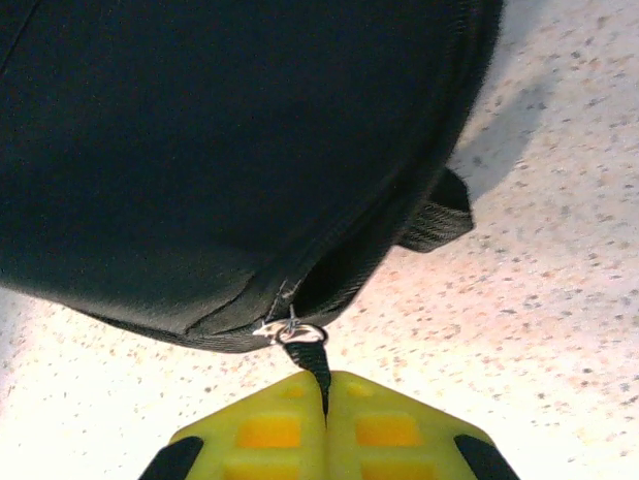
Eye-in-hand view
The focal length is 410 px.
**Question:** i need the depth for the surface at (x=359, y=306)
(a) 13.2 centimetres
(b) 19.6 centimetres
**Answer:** b

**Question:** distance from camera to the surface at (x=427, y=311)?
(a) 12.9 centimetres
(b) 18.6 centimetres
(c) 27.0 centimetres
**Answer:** b

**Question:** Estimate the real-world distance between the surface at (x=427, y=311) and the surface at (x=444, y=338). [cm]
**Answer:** 1.4 centimetres.

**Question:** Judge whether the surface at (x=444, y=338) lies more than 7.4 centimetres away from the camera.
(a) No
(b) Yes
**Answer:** b

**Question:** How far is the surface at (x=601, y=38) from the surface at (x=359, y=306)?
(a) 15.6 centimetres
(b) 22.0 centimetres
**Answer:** a

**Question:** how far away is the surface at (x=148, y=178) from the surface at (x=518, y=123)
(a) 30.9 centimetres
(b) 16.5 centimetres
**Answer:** b

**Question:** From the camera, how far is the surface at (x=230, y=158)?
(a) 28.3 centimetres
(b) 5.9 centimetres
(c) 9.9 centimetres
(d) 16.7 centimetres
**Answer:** d

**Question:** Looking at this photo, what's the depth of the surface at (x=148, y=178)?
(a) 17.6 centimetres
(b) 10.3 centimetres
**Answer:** a

